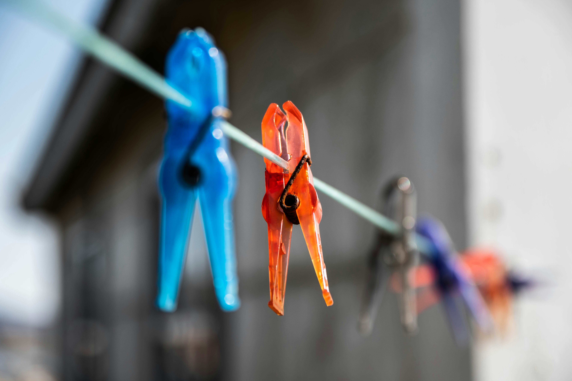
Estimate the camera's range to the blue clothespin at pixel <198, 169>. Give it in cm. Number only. 17.0
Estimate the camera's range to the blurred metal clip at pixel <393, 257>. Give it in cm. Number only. 25.8
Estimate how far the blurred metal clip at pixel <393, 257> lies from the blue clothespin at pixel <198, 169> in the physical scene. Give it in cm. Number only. 12.4
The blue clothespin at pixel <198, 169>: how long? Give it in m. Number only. 0.088
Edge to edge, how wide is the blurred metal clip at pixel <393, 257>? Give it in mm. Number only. 23
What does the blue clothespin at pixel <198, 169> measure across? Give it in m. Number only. 0.023
